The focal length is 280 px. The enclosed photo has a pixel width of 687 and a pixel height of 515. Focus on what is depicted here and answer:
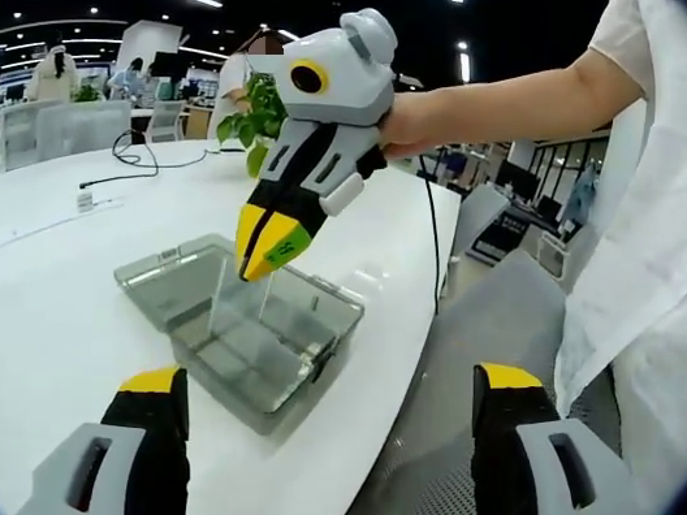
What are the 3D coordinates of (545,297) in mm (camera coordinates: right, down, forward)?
(207, 42, 223)

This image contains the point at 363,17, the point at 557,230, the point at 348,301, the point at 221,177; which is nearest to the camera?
the point at 363,17

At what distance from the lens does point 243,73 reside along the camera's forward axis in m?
1.28

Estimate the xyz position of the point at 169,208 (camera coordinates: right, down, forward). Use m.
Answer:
(-0.334, -0.093, 0.448)

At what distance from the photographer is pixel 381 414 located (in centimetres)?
22.6

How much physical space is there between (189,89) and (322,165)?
5478 mm

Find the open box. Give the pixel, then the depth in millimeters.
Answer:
(335, 319), 300 millimeters

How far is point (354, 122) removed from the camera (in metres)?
0.18

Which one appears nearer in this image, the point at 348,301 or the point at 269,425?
the point at 269,425

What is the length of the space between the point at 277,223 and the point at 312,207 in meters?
0.02

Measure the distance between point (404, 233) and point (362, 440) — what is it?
542mm

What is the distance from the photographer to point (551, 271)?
188.4cm

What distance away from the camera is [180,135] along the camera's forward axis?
2714mm

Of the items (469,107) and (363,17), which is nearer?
(363,17)

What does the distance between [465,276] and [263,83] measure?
224.7 centimetres

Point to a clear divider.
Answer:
(220, 311)

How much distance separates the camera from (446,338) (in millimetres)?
322

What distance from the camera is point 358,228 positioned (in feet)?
2.02

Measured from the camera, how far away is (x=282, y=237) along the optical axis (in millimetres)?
162
